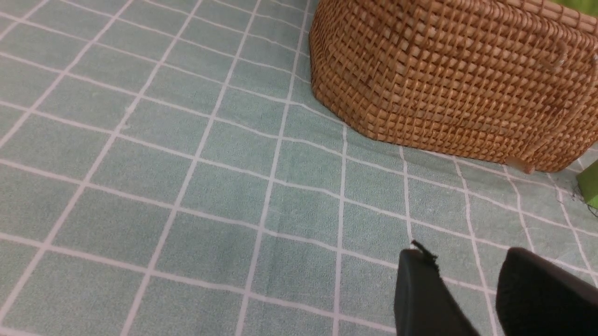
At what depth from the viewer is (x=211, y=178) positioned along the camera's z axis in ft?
0.828

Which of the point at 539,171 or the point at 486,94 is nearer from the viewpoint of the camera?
the point at 486,94

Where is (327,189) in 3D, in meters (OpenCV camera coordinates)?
(0.017, 0.010, 0.276)

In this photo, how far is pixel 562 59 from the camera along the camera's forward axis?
0.276 meters

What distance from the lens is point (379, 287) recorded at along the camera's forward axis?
0.776 feet

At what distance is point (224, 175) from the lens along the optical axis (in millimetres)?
257

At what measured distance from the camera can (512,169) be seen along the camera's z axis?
0.360 meters

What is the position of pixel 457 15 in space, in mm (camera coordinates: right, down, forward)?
(94, -96, 257)

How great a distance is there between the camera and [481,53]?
275 millimetres

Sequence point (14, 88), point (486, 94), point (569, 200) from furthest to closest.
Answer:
point (569, 200), point (486, 94), point (14, 88)

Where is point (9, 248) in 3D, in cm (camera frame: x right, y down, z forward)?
(-13.1, 3.4, 18.9)

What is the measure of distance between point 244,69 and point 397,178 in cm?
14.9

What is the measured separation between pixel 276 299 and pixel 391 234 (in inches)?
3.62

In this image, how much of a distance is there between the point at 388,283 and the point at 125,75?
0.220 m

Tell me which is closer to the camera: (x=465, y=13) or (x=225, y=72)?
(x=465, y=13)

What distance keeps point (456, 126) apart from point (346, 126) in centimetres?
8.2

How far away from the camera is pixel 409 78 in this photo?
0.286 meters

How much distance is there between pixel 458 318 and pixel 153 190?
0.627ft

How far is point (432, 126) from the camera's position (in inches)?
12.52

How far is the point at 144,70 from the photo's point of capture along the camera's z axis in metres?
0.300

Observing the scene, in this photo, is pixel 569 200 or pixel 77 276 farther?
pixel 569 200

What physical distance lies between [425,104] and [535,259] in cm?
21.1

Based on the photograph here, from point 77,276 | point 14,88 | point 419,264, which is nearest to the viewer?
point 419,264
